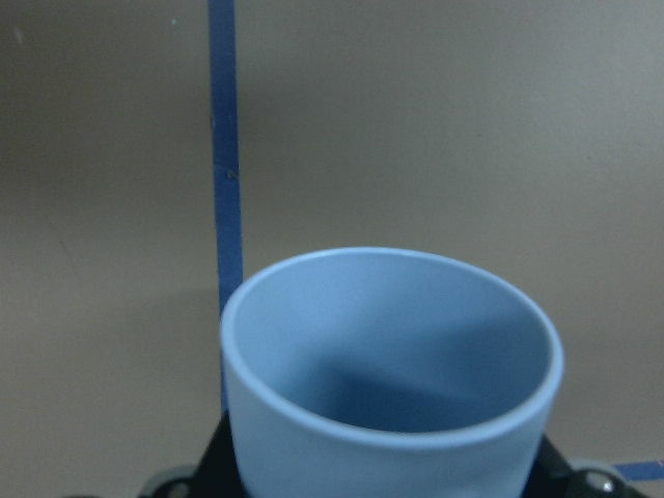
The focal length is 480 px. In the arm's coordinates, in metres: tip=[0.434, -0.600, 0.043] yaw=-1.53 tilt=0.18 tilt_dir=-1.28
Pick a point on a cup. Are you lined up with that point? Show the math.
Cup: pixel (389, 363)
Going straight down, the gripper lands at: (370, 424)
Error right in the picture ≈ 0.004 m
Error up in the picture ≈ 0.023 m
Picture right, in the arm's axes = (cos(yaw), sin(yaw)) = (cos(-1.53), sin(-1.53)) = (0.041, -0.999)
Picture up, in the arm's axes = (-sin(yaw), cos(yaw)) = (0.999, 0.041)
Move = error right · picture right + error up · picture up = 0.004 · (0.041, -0.999) + 0.023 · (0.999, 0.041) = (0.023, -0.003) m
Goal = tip + move = (0.434, -0.600) + (0.023, -0.003) = (0.457, -0.603) m
Distance to move = √(0.023² + (-0.003)²) = 0.023 m
Lined up (within 0.02 m)? 0.023 ≥ 0.02, so no
